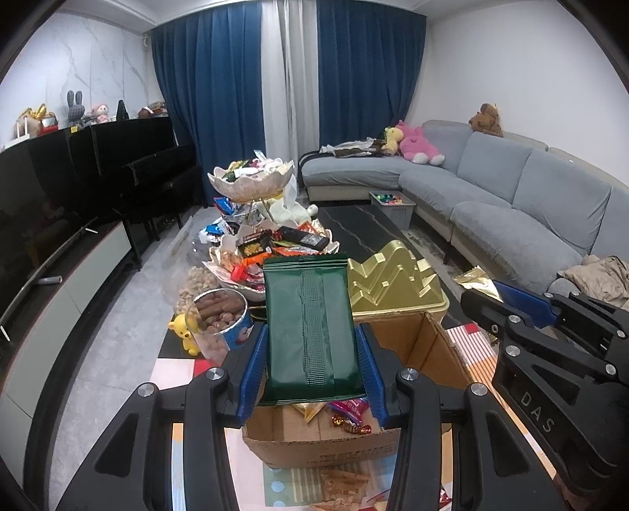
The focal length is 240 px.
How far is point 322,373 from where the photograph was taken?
0.340 ft

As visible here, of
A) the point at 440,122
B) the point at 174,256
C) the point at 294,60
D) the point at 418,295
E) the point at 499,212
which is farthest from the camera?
the point at 440,122

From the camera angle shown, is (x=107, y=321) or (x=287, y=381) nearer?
(x=287, y=381)

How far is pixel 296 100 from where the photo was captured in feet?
6.699

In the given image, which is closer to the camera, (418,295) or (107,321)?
(418,295)

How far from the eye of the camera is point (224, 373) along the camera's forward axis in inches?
2.94

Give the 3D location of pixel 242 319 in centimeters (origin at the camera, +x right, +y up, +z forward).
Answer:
(-9.3, -7.0, 31.0)

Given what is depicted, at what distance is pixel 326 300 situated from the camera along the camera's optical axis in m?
0.131

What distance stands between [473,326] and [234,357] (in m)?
0.526

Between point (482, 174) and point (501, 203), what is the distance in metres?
0.406

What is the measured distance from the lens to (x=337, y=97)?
204.9 centimetres

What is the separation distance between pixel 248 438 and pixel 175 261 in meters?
0.396

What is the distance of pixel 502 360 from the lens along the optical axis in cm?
6.8

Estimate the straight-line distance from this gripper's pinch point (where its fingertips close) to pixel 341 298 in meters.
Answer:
0.024

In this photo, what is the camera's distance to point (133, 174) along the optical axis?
44.20 inches

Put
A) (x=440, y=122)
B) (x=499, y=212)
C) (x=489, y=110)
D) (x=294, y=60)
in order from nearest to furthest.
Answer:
(x=499, y=212)
(x=489, y=110)
(x=294, y=60)
(x=440, y=122)

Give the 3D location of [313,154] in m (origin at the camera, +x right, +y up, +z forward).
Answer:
(0.015, 1.044, 2.065)

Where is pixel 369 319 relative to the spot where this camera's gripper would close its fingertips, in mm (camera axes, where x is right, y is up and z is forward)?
(72, -30, 158)

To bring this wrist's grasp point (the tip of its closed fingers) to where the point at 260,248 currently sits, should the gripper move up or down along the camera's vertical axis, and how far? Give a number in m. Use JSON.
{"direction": "up", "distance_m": 0.078}

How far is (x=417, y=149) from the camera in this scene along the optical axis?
1915 mm

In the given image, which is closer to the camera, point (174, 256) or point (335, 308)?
point (335, 308)

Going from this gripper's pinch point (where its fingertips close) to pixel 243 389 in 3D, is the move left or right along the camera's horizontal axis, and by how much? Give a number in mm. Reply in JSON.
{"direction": "left", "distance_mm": 23}

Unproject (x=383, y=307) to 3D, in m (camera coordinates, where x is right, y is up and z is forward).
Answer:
(0.110, -0.062, 0.356)

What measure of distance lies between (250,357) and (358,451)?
203 mm

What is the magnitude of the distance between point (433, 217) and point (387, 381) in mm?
1536

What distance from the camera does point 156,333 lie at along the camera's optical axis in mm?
960

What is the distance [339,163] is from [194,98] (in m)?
1.687
